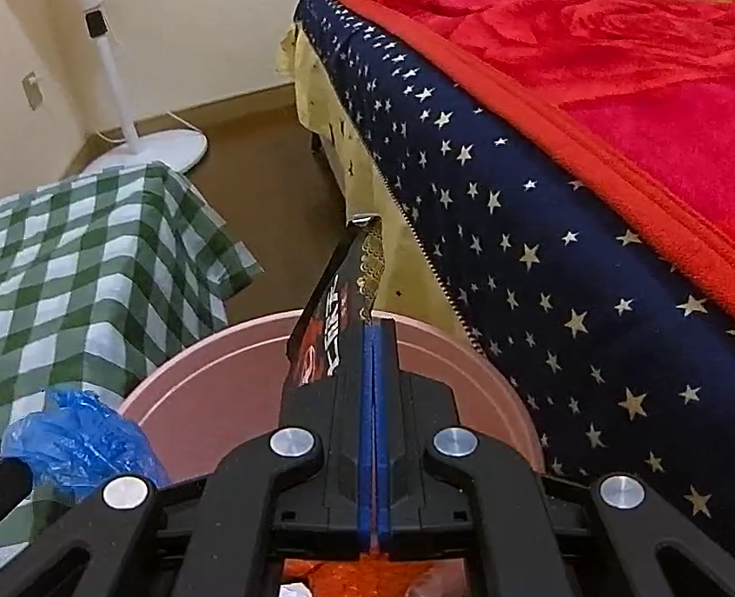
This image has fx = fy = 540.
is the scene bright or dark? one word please bright
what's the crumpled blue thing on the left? a thin plastic bag
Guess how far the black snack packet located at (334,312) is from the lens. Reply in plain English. Roughly 16.6 cm.
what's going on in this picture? a black gripper holds a dark packet over a pink bin, between a bed and a surface covered with a checkered cloth.
